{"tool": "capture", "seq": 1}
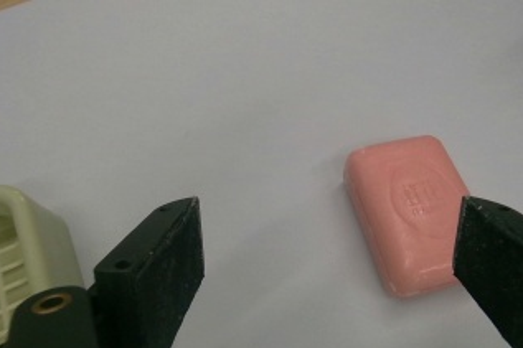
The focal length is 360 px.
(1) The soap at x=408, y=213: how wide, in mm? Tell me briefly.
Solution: About 54 mm, judging by the image.
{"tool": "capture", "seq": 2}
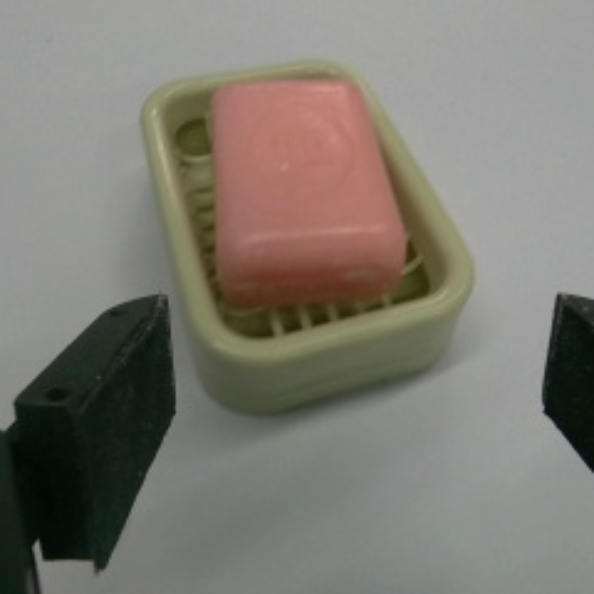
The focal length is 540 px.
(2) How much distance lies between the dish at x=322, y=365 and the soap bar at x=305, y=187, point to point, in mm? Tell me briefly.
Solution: It comes to 50 mm.
